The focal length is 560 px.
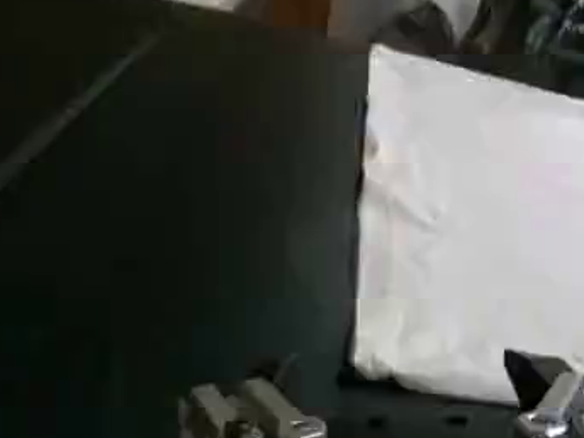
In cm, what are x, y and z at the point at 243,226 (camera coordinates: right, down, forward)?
(-2.9, 0.5, 36.1)

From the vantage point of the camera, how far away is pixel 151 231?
0.341 m

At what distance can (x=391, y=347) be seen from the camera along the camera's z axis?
0.286 meters

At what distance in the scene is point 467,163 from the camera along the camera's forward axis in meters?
0.471

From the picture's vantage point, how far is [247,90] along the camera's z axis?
0.529 metres

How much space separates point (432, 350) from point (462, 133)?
0.289 metres

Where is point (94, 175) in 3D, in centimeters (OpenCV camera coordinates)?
(-12.3, -2.7, 37.8)

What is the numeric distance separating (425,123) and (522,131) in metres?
0.106

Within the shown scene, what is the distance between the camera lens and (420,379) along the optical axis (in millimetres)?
271

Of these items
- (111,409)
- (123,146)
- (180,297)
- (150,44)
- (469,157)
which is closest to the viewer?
(111,409)

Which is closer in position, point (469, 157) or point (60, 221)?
point (60, 221)

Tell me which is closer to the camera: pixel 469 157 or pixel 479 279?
pixel 479 279

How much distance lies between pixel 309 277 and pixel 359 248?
1.70 inches

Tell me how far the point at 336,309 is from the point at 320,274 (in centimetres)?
3.0

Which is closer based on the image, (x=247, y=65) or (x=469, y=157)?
(x=469, y=157)

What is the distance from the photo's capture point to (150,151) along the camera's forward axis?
414 millimetres

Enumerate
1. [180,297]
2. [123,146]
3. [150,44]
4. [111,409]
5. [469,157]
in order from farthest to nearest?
[150,44] → [469,157] → [123,146] → [180,297] → [111,409]

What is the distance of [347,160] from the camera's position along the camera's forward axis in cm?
45.2

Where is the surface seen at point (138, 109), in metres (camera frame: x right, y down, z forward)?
(-0.117, -0.085, 0.463)

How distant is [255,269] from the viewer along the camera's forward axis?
0.329m

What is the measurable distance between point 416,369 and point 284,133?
255 millimetres

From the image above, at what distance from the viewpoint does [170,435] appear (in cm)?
23.6

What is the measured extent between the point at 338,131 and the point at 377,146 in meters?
0.040
